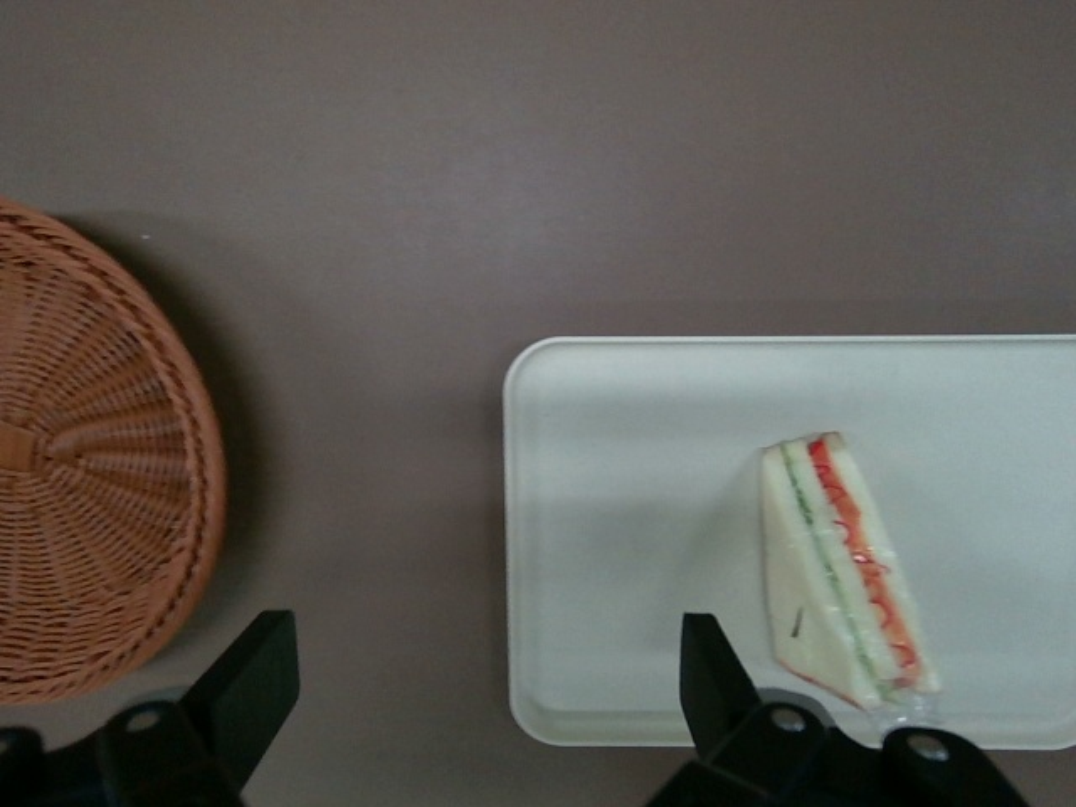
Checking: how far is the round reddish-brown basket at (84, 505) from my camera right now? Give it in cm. 39.7 centimeters.
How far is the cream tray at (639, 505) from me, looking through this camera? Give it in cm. 40.2 centimeters.
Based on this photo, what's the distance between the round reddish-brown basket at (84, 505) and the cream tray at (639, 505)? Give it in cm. 34.0 centimeters.
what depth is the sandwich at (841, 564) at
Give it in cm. 34.1 centimeters.
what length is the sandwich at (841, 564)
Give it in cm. 14.5 centimeters.
